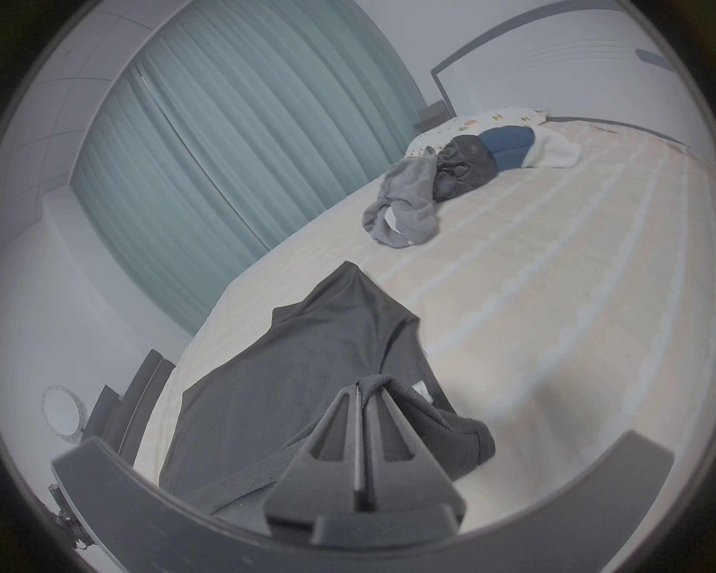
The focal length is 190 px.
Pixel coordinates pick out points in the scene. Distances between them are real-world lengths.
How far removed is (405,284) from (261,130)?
157.1cm

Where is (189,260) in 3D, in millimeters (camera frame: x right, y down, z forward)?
(-1626, -255, 1494)

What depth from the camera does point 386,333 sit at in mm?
210

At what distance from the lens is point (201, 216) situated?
4.294 ft

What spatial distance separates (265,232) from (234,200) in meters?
0.37

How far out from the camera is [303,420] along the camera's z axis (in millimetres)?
184

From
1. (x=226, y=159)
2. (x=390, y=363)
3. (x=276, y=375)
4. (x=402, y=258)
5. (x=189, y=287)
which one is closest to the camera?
(x=390, y=363)

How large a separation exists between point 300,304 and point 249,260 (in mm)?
1541

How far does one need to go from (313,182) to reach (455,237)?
1.34m

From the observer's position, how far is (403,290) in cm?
25.8

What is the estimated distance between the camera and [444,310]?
200 millimetres

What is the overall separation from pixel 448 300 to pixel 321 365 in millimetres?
173

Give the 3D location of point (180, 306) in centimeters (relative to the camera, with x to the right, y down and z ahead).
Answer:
(-205.2, 22.1, 174.5)

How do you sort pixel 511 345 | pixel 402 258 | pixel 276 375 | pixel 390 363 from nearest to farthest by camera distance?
pixel 511 345
pixel 390 363
pixel 276 375
pixel 402 258

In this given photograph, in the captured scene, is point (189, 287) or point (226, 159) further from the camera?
point (189, 287)

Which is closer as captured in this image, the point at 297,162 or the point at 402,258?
the point at 402,258

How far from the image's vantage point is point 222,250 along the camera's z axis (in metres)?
1.48

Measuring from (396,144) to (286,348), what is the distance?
1.63 meters

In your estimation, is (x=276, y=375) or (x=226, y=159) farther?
(x=226, y=159)

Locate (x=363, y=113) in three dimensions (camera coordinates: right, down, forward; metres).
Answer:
(0.037, -1.268, 1.116)

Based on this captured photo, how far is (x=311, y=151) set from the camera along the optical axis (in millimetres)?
1204

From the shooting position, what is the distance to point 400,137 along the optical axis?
127.3cm

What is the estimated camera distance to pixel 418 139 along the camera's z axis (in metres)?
0.88
